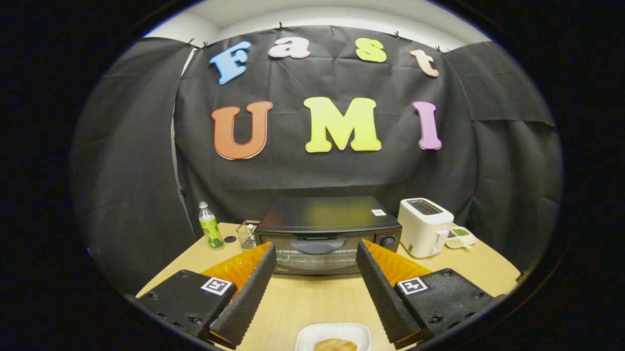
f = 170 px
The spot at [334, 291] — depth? approx. 32.0 cm
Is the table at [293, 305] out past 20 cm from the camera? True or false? true
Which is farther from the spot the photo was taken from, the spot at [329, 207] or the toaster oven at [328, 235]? the spot at [329, 207]
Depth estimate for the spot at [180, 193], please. approx. 71.9 cm
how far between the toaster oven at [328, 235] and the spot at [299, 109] approx. 64.7 cm
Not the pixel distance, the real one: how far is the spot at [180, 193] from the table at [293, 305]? approx. 84.8 cm
